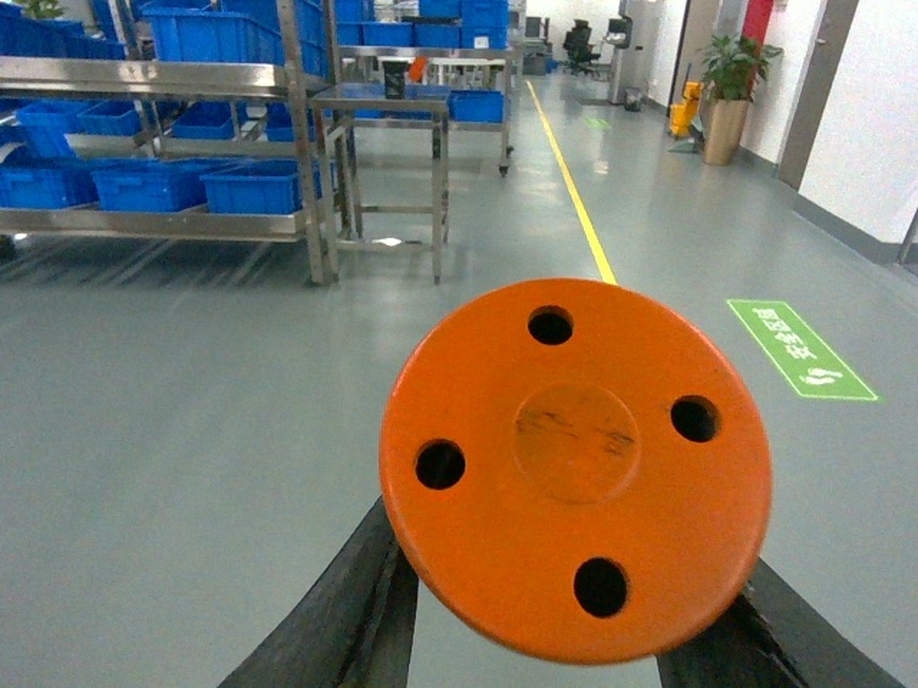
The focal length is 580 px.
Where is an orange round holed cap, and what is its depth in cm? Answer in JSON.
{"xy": [575, 469], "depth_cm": 6.7}
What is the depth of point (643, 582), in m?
0.064
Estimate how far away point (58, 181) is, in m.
2.304
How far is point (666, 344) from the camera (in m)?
0.067
